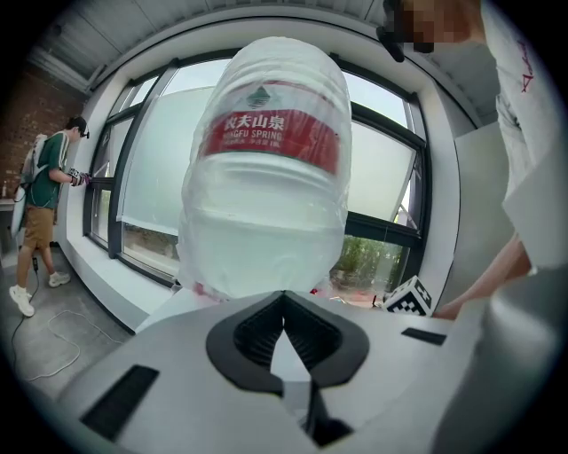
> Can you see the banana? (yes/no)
No
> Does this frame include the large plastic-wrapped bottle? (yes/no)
Yes
